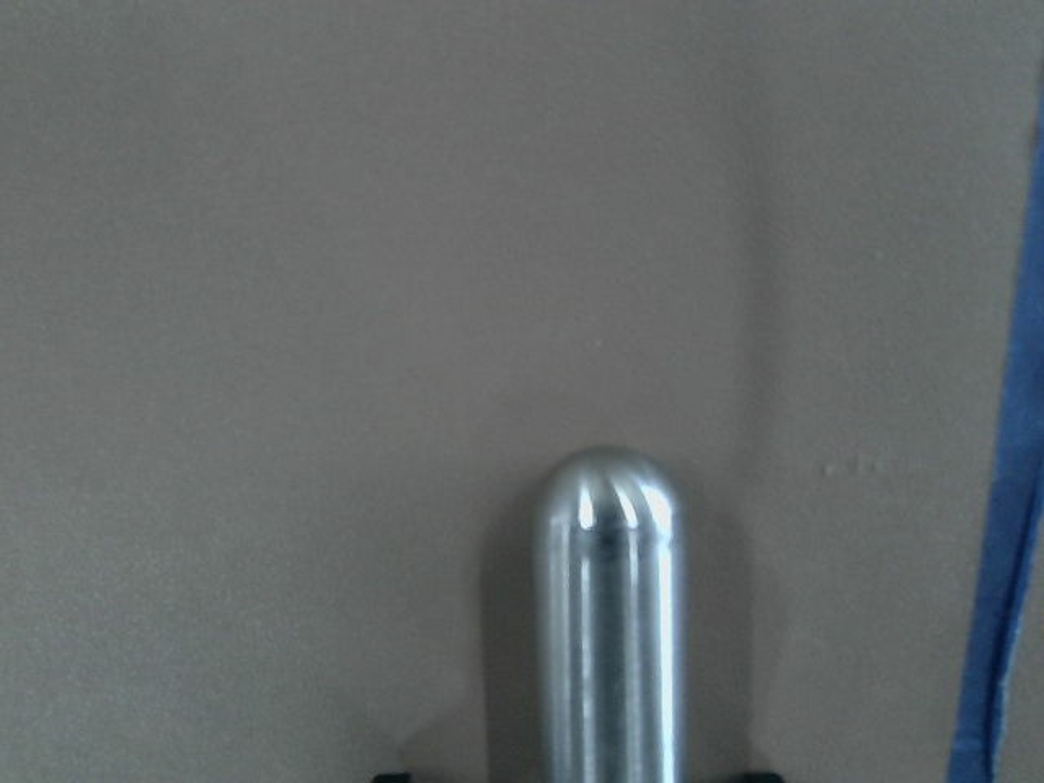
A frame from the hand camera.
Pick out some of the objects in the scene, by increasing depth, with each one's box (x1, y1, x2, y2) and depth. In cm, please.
1. shiny metal cylinder: [535, 447, 683, 783]; 12.1 cm
2. blue strip: [948, 139, 1044, 783]; 13.0 cm

